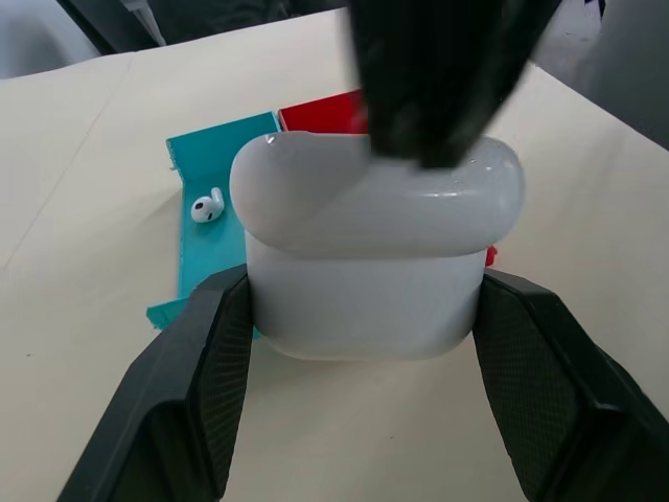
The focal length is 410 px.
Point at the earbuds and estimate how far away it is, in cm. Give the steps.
Position in the image: (208, 206)
Edge pixels: (193, 218), (223, 197)
Size in the image = sqrt((223 - 193)^2 + (218 - 197)^2) = 37 px
Actual size: about 2.4 cm
Distance = focal length * actual size / size in the image = 410 * 2.4 / 37 = 26.6 cm
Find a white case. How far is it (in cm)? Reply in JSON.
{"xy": [374, 251], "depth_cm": 7.6}
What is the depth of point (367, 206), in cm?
7.1
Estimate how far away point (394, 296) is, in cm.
8.3
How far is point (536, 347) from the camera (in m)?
0.067
